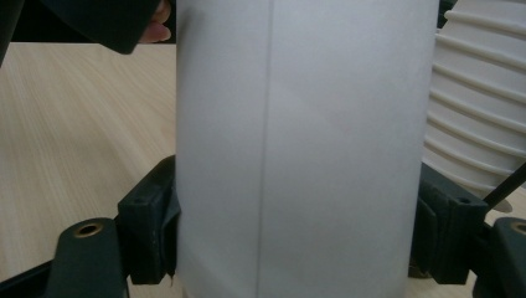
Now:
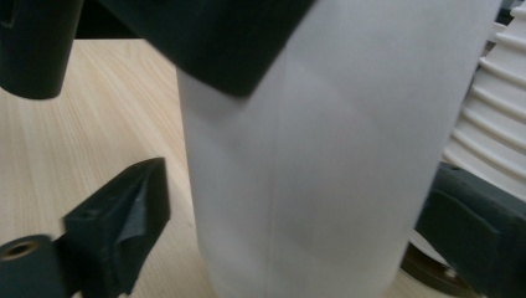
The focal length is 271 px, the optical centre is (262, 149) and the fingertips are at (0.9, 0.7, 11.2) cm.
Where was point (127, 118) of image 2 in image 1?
[96, 119]
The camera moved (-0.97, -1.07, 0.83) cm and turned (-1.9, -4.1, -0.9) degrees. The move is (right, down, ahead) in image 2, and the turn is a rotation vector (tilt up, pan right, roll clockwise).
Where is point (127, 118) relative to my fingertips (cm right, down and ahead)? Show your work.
Match in image 1: (96, 119)
Lens distortion: small
Without the rotation = (96, 119) rotated by (1.9, 4.1, 0.9) degrees = (121, 109)
Parallax in y = 109 − 118 = -9 px, too small to triangulate
Depth by eye ≈ 27.1 cm
Right of the camera = (x − centre x) × depth ÷ focal length = (127 − 262) × 27.1 ÷ 271 = -13.5 cm
Down from the camera = (y − centre y) × depth ÷ focal length = (118 − 149) × 27.1 ÷ 271 = -3.1 cm
Offset = (right, down, depth) − fingertips = (-13.5, -3.1, 27.1) − (0.9, 0.7, 11.2) = (-14.4, -3.8, 15.9) cm
If I closed now, would that point be between the fingertips? no
